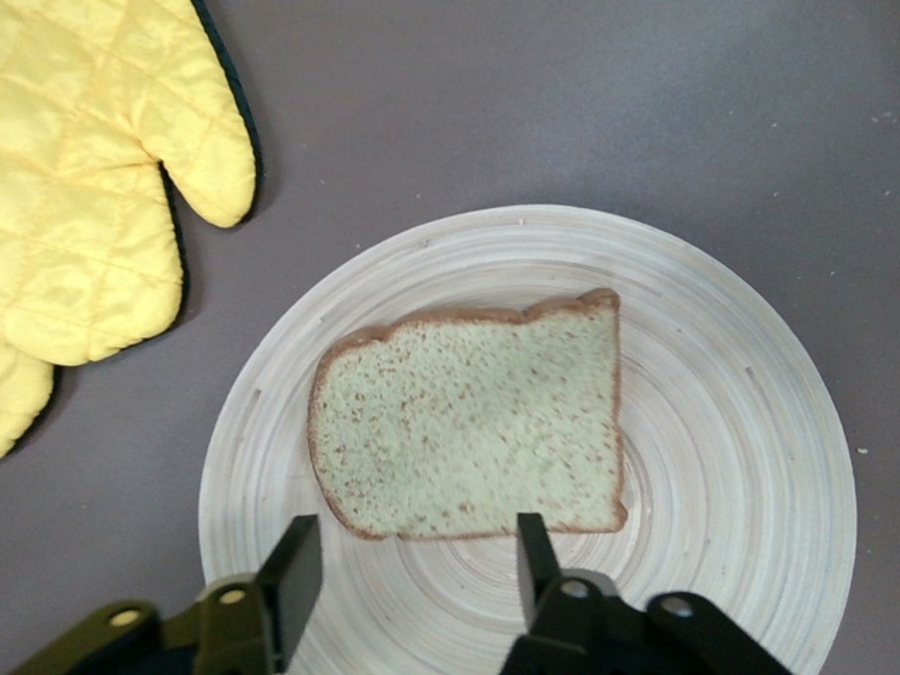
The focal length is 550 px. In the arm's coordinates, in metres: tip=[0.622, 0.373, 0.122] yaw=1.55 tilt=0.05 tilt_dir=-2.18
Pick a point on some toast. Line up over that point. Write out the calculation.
Toast: pixel (471, 438)
Spot straight below the gripper: (437, 448)
Gap right in the picture ≈ 0.016 m
Gap up in the picture ≈ 0.005 m
Picture right, in the arm's axes = (cos(yaw), sin(yaw)) = (cos(1.55), sin(1.55)) = (0.021, 1.000)
Picture up, in the arm's axes = (-sin(yaw), cos(yaw)) = (-1.000, 0.021)
Move = gap right · picture right + gap up · picture up = 0.016 · (0.021, 1.000) + 0.005 · (-1.000, 0.021) = (-0.005, 0.016) m
Target = tip + move = (0.622, 0.373) + (-0.005, 0.016) = (0.617, 0.389) m
Length of the move = √((-0.005)² + 0.016²) = 0.017 m
Lined up before moving (within 0.02 m)? 0.017 < 0.02, so yes
